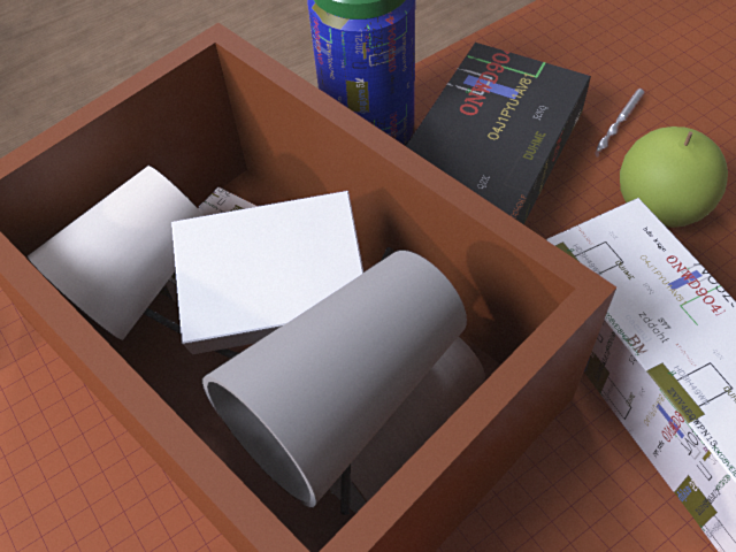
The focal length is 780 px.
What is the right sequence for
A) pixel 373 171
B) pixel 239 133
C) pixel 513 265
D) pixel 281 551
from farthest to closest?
1. pixel 239 133
2. pixel 373 171
3. pixel 513 265
4. pixel 281 551

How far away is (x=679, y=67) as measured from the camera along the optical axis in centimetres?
63.1

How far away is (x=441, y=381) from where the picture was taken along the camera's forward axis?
1.365 ft

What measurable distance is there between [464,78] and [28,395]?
37.2 centimetres

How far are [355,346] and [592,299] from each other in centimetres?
11.7

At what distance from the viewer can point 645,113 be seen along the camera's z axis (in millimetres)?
604

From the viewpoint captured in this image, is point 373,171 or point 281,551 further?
point 373,171

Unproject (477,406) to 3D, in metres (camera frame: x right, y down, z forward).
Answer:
(0.048, 0.057, 0.341)

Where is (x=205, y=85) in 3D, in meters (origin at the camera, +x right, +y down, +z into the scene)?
(-0.105, -0.123, 0.503)

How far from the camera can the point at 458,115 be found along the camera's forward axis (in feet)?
1.839

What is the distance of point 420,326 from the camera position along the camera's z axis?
1.170 ft

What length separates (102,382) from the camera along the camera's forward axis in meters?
0.355

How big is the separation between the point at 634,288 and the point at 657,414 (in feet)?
0.232

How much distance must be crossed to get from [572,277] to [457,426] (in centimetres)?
9.7

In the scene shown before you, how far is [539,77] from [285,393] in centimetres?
36.2

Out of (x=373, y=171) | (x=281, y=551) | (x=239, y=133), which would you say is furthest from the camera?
(x=239, y=133)

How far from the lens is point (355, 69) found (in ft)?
1.682

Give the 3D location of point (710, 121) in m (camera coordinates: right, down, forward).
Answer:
(0.261, -0.118, 0.596)

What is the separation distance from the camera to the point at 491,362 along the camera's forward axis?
1.586 ft

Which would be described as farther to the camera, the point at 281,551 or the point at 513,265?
the point at 513,265

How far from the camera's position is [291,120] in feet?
1.572

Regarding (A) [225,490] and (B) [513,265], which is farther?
(B) [513,265]

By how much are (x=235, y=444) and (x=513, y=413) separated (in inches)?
7.03
